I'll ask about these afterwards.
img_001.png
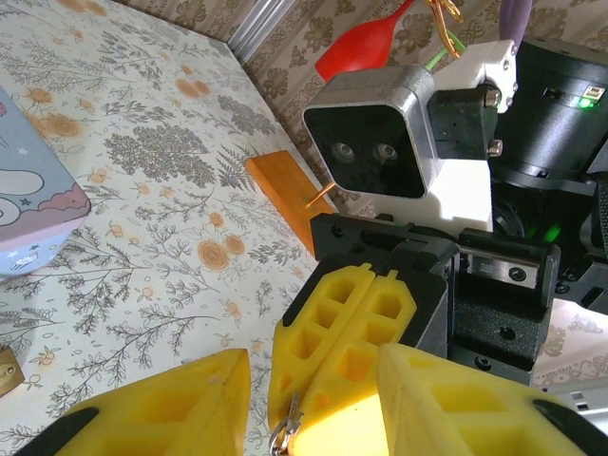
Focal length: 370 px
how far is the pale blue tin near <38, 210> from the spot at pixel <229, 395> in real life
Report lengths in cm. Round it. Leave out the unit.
23
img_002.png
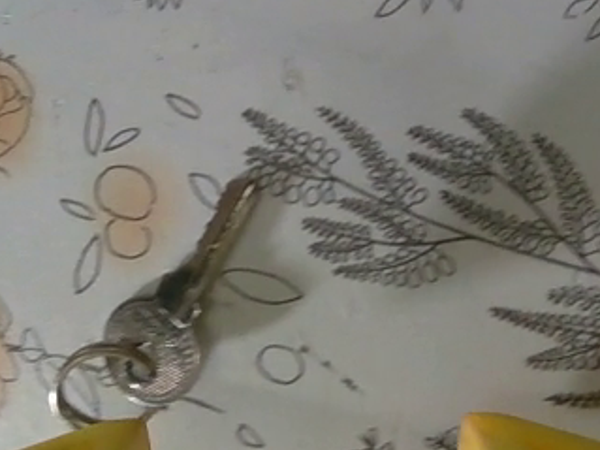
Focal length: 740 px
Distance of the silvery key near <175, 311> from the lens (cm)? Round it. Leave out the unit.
10
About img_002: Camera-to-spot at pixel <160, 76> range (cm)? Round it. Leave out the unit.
10
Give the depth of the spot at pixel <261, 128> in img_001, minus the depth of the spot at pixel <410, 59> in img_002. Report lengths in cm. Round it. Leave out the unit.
59
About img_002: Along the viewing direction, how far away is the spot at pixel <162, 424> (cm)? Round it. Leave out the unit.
11
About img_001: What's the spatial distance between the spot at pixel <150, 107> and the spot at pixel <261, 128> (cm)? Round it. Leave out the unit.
23
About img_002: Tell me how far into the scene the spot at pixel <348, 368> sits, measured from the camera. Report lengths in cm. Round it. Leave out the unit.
10
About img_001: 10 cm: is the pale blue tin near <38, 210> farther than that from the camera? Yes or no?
Yes.
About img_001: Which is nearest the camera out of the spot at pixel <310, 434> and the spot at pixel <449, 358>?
spot at pixel <310, 434>
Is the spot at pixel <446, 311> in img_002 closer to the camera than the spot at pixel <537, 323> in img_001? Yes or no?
Yes.
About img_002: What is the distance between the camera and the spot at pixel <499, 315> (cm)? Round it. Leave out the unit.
10
